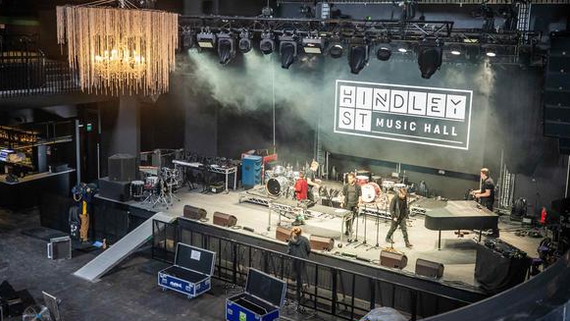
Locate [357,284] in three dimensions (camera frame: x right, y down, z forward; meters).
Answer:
(1.36, 2.31, 11.97)

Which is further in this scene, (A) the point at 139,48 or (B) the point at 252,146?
(B) the point at 252,146

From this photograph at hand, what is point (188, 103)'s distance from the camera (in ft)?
67.3

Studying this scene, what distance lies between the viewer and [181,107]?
2058cm

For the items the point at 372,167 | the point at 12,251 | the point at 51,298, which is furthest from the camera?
the point at 372,167

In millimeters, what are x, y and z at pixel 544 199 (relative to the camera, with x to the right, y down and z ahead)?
(6390, 964, 15649)

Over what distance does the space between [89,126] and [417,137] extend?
9.94 meters

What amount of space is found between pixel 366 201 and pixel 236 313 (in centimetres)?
512

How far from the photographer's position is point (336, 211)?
14108 millimetres

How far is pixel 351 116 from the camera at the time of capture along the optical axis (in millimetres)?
18271

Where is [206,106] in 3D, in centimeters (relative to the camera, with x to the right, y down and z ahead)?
(-247, -170, 2023)

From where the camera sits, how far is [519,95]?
15092 mm

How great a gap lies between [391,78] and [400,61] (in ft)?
1.69

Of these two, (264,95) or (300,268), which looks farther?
(264,95)

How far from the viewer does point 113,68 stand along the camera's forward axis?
421 inches

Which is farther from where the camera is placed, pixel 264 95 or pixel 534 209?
pixel 264 95

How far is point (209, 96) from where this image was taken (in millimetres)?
20169

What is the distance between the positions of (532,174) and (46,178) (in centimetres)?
1315

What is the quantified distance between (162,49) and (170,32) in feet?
1.17

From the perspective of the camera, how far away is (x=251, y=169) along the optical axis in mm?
18270

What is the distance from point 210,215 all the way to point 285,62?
4183 millimetres

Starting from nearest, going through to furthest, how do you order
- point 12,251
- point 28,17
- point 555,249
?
point 555,249
point 12,251
point 28,17

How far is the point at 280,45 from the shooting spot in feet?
51.0
